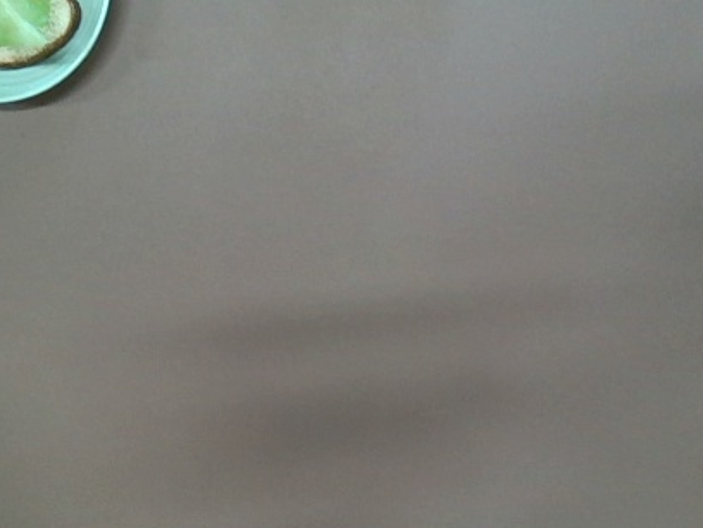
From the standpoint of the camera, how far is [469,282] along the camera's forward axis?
0.56 m

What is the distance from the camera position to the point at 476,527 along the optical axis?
597 mm

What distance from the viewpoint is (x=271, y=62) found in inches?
20.98

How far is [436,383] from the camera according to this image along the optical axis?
57.5 cm

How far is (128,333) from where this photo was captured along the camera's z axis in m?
0.57

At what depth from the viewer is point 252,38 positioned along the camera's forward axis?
53.0 centimetres

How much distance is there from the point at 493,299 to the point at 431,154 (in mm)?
131

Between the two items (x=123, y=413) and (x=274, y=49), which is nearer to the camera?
(x=274, y=49)

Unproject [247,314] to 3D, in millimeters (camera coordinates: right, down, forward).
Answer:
(-88, 44, 567)

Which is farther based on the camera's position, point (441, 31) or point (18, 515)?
point (18, 515)

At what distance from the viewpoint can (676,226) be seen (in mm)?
549

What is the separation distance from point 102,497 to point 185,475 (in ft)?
0.27

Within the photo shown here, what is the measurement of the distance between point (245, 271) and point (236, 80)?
0.500ft

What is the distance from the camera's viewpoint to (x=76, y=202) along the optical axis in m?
0.55

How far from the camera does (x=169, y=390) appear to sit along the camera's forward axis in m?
0.58

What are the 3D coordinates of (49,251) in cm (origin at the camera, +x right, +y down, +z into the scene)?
(-25.2, -1.0, 56.1)

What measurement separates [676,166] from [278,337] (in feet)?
1.17

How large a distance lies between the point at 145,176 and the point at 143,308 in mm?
110

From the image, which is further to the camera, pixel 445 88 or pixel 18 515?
pixel 18 515

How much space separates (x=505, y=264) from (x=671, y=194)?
14.5 cm

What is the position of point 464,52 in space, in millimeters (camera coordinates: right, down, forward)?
(88, -163, 529)
